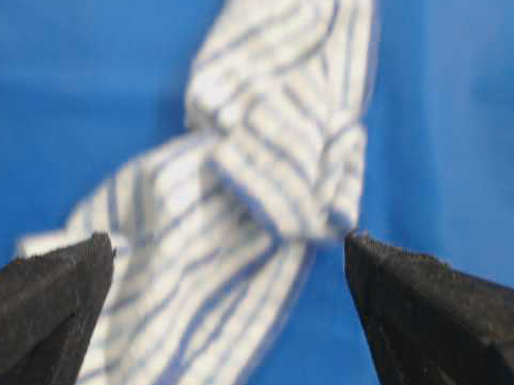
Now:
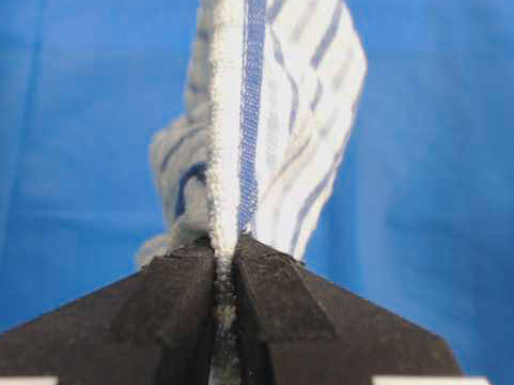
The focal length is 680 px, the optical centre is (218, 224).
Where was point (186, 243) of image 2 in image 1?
moved
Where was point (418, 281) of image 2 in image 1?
[512, 170]
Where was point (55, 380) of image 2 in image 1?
on the gripper
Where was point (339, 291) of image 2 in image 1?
on the gripper
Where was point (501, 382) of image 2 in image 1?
out of view
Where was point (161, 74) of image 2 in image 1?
out of view
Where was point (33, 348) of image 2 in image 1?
on the gripper
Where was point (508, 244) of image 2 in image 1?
out of view
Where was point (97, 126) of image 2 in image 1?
out of view
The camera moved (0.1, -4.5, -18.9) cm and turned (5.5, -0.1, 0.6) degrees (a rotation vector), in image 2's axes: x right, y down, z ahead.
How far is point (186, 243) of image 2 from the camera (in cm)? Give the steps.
Match in image 1: it moved, so can't triangulate
Depth ≈ 15.5 cm
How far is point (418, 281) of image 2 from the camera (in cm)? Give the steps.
Match in image 1: (512, 170)
Lens distortion: small
Without the rotation = (512, 170) rotated by (-5.5, 0.1, -0.6) degrees = (512, 232)
Parallax in x = 512 − 418 = 94 px
Pixels from centre = 512 − 218 = 294 px
Depth = (focal length × move right − pixels from centre × move ahead) / parallax = (680 × 0.1 − 294 × (-18.9)) / 94 = (68 − (-5556.6)) / 94 = 5624.6 / 94 = 59.8 cm
